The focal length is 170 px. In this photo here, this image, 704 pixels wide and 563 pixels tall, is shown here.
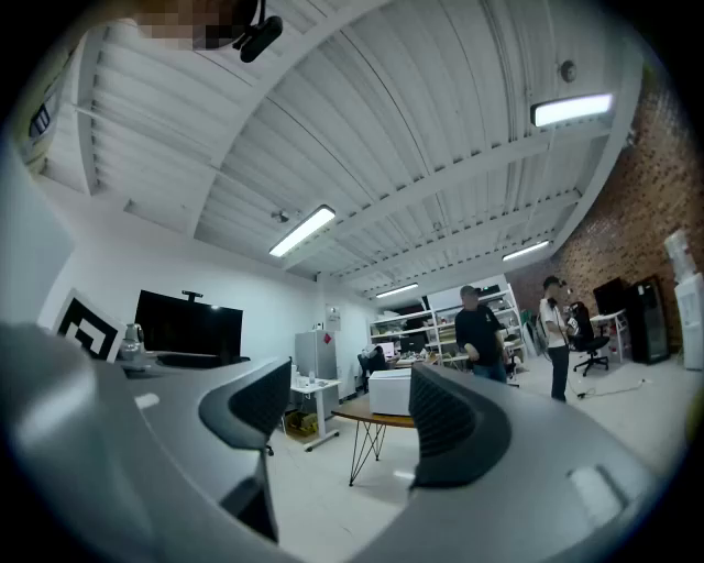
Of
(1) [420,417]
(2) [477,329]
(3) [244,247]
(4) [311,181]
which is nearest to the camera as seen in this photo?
(1) [420,417]

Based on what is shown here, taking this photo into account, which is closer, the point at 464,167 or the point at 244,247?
the point at 464,167

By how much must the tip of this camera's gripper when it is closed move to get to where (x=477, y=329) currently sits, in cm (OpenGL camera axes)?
(137.1, -55.4, -135.0)

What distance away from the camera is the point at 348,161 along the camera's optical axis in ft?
6.25

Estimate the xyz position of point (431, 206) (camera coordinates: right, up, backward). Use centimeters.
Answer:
(146.3, 119.4, -267.4)

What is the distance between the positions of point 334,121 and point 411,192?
143.2 cm

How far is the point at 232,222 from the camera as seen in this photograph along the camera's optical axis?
2.46 metres

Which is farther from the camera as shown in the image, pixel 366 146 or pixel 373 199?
pixel 373 199

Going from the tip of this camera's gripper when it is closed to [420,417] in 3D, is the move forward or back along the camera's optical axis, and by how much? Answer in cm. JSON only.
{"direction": "back", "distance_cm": 3.8}

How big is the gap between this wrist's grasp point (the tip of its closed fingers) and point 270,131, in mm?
2307

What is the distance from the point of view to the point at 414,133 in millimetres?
1576

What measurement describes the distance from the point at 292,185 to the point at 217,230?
1.77 meters

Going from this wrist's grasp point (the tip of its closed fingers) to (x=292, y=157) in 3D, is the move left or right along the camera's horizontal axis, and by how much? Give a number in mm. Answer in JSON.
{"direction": "left", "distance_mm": 721}

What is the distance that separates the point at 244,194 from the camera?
205.4cm

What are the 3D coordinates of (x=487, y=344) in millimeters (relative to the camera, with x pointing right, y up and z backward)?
(1440, -756, -1354)

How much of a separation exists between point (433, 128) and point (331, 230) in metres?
2.24

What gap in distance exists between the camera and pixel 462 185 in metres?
2.22

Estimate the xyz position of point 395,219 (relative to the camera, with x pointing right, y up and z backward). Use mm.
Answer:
(840, 992, -2932)

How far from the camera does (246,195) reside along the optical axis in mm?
2081

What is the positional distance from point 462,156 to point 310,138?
80.84 inches

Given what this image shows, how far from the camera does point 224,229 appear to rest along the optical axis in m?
2.55

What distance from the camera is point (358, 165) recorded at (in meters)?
1.97

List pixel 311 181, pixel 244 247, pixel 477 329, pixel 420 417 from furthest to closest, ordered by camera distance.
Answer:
pixel 244 247
pixel 311 181
pixel 477 329
pixel 420 417

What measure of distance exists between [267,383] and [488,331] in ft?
6.84

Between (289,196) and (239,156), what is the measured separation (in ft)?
2.92

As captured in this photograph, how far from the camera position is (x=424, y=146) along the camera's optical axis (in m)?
1.72

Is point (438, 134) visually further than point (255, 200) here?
No
